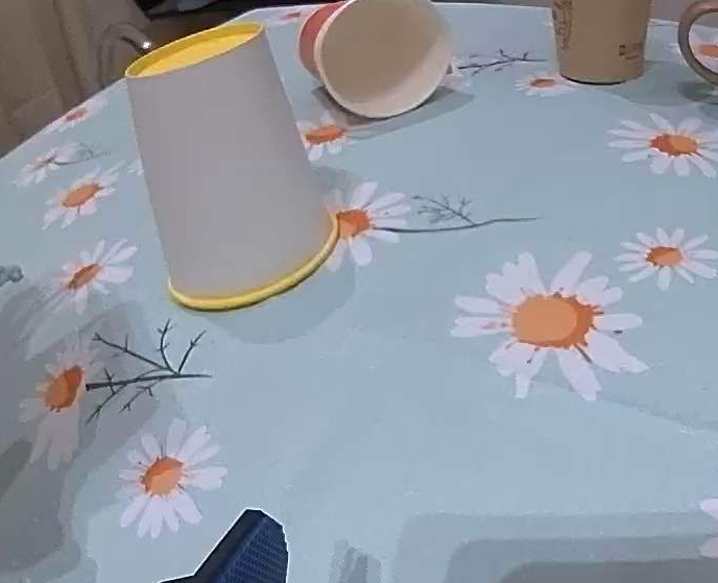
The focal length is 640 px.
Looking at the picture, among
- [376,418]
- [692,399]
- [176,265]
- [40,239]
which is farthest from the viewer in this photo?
[40,239]

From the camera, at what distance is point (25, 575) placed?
16.9cm

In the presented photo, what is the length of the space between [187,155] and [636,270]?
0.524ft

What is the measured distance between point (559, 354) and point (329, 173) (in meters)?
0.162

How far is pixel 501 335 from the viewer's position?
0.198 m

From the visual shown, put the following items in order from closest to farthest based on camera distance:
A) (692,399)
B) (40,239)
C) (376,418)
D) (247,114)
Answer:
(692,399), (376,418), (247,114), (40,239)

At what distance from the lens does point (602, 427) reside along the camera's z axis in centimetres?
16.2

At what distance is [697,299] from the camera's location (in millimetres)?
189

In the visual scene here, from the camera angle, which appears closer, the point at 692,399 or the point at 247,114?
the point at 692,399

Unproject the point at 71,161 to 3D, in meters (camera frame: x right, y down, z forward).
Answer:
(-0.213, -0.094, 0.426)

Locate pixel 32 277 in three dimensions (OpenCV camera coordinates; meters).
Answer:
(-0.174, -0.010, 0.306)

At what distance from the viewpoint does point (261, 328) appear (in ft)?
0.751

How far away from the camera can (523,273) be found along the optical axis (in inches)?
8.62

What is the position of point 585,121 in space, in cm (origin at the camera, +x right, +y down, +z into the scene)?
(11.0, -8.8, 30.1)

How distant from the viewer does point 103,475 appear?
0.193 meters

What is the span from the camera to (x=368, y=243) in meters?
0.254

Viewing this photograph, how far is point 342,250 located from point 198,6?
103.8 centimetres

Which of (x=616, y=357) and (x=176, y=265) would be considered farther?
(x=176, y=265)

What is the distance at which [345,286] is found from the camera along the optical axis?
0.771 feet

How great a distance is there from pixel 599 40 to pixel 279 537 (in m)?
0.309

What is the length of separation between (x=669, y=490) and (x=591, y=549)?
0.086ft

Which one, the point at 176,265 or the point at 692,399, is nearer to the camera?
the point at 692,399
